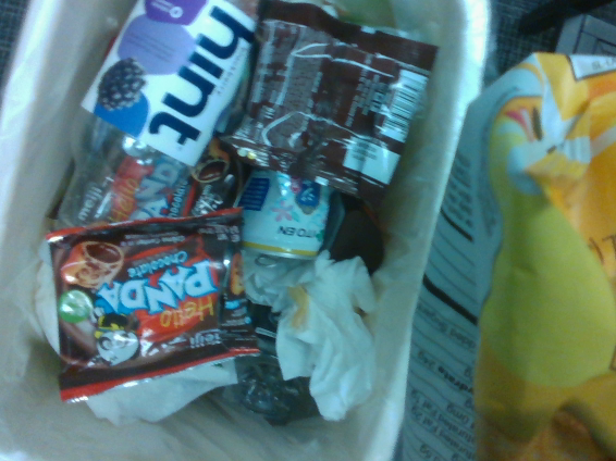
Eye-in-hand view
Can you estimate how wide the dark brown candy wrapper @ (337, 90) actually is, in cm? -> Maybe 8.8 cm.
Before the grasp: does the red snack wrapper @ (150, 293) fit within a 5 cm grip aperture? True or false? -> false
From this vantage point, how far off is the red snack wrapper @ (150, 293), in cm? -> I'd estimate 34.0 cm.
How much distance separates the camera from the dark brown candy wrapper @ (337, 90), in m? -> I'd say 0.360 m.
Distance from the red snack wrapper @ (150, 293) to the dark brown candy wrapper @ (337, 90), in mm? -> Looks like 145 mm.
